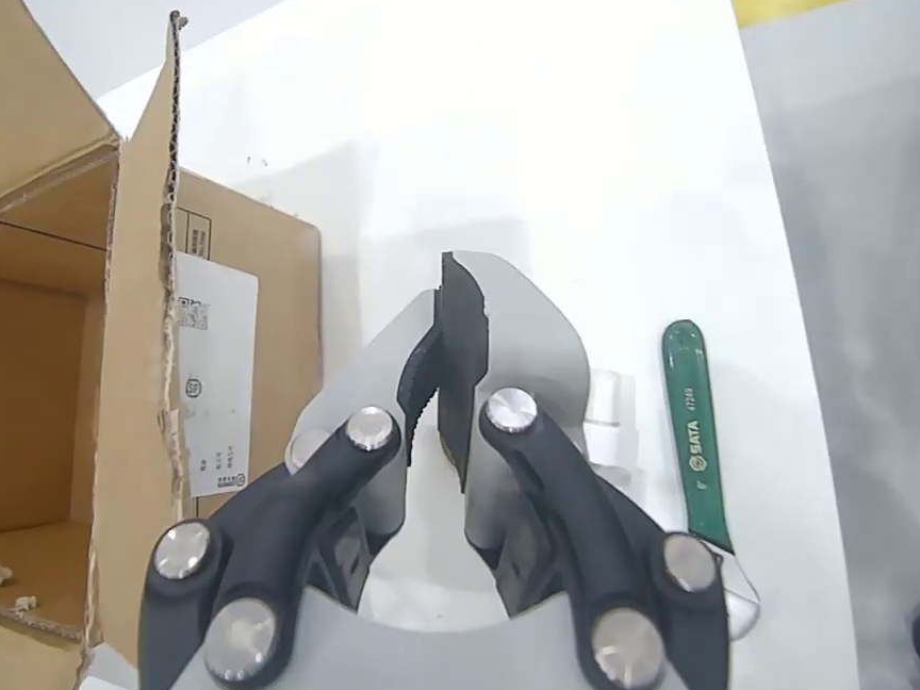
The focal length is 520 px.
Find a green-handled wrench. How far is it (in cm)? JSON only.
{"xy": [682, 342], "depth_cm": 26.5}
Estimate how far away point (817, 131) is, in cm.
77.5
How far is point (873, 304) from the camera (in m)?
0.707
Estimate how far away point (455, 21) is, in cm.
37.3
